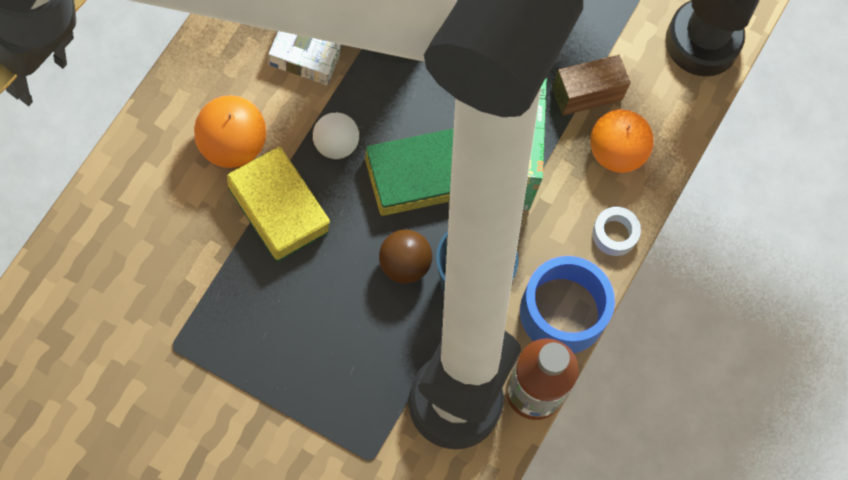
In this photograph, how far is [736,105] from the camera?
3011 millimetres

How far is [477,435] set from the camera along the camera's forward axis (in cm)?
176.4

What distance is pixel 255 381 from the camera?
5.895 feet

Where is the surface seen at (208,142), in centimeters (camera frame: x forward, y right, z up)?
(182.6, -22.7, 10.3)

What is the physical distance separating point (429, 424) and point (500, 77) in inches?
30.28

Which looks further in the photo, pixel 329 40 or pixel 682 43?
pixel 682 43

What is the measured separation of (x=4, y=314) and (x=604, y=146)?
65.9cm

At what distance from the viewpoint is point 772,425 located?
9.229ft

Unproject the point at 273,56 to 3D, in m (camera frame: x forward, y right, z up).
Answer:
(1.903, -0.165, 0.201)

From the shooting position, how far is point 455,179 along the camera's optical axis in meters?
1.26

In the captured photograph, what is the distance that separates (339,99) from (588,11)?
0.31 meters

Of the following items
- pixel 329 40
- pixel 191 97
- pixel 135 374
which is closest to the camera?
pixel 329 40

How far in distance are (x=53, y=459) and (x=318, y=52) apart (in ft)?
1.72

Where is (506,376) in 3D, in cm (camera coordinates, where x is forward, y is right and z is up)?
(167.4, 8.0, -13.2)

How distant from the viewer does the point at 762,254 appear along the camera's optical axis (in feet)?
9.57

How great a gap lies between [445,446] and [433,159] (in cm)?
31.3

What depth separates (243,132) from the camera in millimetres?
1824

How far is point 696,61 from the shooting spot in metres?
1.94

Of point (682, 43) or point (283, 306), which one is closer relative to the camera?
point (283, 306)

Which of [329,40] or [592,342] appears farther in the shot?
[592,342]

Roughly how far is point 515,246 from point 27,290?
660 millimetres

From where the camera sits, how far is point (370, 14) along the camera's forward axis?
3.589 ft

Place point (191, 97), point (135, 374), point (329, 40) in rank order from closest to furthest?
point (329, 40)
point (135, 374)
point (191, 97)
